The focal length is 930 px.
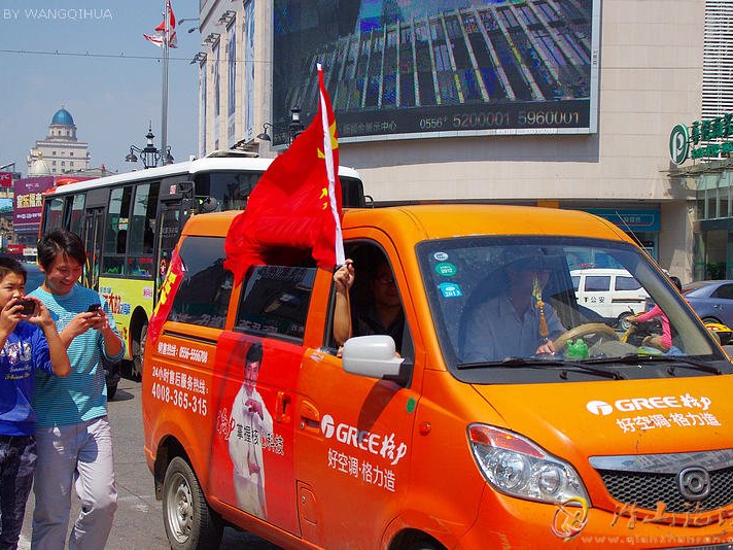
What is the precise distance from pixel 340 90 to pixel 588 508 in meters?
44.3

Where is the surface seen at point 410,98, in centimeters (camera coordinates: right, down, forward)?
(206, -834, 4417)

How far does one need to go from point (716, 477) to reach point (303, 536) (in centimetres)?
196

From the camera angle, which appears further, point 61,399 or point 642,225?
point 642,225

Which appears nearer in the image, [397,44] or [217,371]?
[217,371]

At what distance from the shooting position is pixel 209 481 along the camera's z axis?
539 centimetres

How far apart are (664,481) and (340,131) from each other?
1772 inches

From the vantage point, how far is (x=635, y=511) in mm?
3335

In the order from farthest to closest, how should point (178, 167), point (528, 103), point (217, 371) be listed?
point (528, 103) > point (178, 167) > point (217, 371)

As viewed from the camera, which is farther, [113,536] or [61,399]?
[113,536]

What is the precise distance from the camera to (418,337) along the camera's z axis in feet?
12.8

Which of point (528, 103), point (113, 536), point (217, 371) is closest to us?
point (217, 371)

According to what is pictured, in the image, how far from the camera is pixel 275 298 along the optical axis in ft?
16.5

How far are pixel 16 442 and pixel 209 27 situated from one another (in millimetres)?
70406

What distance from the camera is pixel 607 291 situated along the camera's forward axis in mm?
4625

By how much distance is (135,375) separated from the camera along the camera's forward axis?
583 inches

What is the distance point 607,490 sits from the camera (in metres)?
3.34

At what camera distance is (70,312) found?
4.67 meters

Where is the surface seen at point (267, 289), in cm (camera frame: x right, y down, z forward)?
(-55, 8, 512)

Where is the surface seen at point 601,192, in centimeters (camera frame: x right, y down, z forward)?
(1058, -373, 4227)

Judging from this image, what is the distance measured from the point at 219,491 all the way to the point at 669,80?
39.9 meters

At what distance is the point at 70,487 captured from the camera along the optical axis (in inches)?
180

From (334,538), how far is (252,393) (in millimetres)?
989
